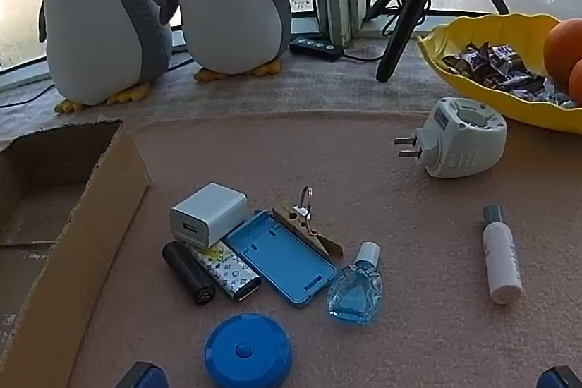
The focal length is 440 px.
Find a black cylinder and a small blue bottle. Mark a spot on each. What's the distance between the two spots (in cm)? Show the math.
Black cylinder: at (188, 274), depth ≈ 26.6 cm
Small blue bottle: at (356, 291), depth ≈ 25.0 cm
Difference in the image plane ≈ 10.8 cm
Depth difference = 26.6 − 25.0 = 1.6 cm
Total distance = √(difference in the image plane² + depth difference²) = √(10.8² + 1.6²) = 10.9 cm
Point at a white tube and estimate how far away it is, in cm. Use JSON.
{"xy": [502, 256], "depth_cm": 25.5}
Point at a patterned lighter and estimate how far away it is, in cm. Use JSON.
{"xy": [231, 274], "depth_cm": 26.8}
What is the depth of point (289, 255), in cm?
28.4
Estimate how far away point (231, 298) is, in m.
0.268
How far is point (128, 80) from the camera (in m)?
0.448
